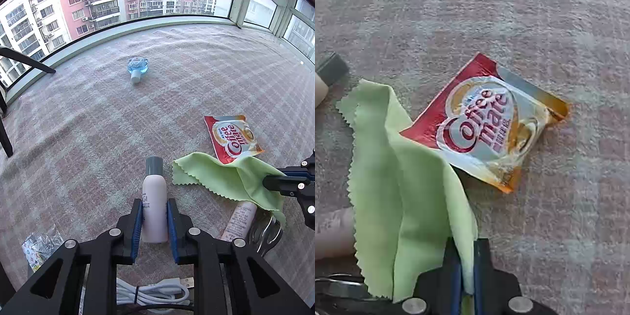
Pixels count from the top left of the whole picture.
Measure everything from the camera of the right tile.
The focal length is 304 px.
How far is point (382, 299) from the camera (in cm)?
11.8
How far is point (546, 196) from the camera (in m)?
0.137
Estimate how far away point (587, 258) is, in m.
0.127
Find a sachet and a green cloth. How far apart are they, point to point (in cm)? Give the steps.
Sachet: at (491, 127), depth ~ 13.2 cm
Green cloth: at (408, 194), depth ~ 11.9 cm
Offset in the image plane ~ 4.4 cm
Depth offset = 13.2 - 11.9 = 1.3 cm
Distance = sqrt(offset in the image plane**2 + depth offset**2) = sqrt(4.4**2 + 1.3**2) = 4.6 cm
